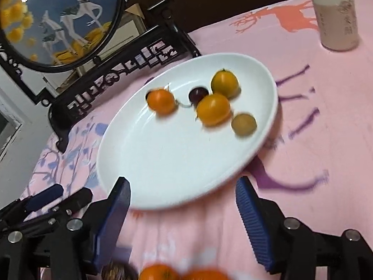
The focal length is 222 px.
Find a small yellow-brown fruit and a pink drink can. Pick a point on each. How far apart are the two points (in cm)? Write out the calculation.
Small yellow-brown fruit: at (244, 125), depth ≈ 22.1 cm
Pink drink can: at (335, 16), depth ≈ 21.4 cm
Difference across the image ≈ 19.7 cm
Depth difference = 22.1 - 21.4 = 0.7 cm
Distance = √(difference across the image² + depth difference²) = √(19.7² + 0.7²) = 19.7 cm
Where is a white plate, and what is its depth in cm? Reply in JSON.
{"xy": [173, 163], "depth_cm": 26.2}
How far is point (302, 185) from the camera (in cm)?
17.1
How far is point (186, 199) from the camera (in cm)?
18.1
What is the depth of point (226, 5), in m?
0.963
